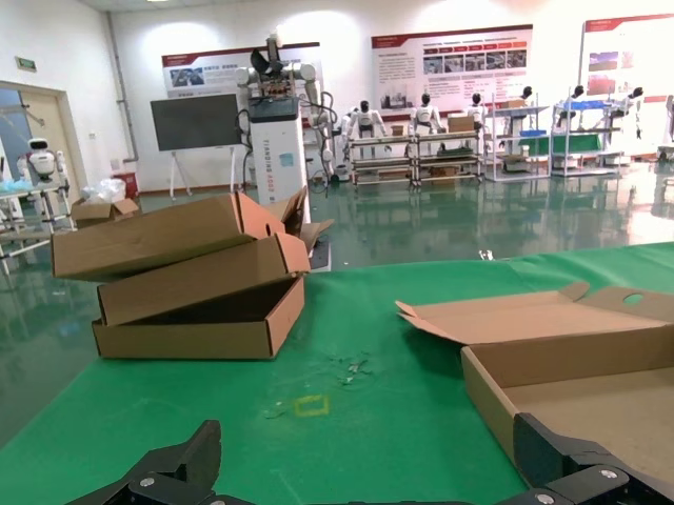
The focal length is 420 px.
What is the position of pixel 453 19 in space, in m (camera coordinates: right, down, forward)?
(1.754, -3.401, 6.024)

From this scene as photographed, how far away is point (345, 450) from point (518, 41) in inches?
279.10

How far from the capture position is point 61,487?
35.9cm

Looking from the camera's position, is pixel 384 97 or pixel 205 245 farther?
pixel 384 97

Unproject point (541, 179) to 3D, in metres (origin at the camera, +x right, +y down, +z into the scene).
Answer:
(2.777, -0.952, 5.493)

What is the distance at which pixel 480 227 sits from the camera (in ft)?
12.448

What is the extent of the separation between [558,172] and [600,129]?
2.368 ft

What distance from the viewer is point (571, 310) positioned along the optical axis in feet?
1.888

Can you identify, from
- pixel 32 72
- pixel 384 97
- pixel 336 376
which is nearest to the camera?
pixel 336 376

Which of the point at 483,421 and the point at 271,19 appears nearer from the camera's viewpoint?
the point at 483,421

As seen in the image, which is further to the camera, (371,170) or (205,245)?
(371,170)

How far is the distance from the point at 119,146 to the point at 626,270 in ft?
23.539

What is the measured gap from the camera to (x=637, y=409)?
0.387m

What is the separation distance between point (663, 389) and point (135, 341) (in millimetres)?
619

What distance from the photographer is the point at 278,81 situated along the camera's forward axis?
8.847 feet

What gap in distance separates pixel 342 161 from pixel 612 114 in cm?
373.2

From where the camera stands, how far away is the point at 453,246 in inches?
133.34

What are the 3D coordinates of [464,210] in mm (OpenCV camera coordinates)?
(1389, -420, 4387)

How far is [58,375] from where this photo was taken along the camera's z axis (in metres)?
2.166

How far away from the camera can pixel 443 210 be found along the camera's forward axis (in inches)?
175.07

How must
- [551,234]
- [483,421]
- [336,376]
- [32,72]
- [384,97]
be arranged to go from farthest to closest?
[384,97], [32,72], [551,234], [336,376], [483,421]

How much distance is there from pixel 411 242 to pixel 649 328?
3142 millimetres

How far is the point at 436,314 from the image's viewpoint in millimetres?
610
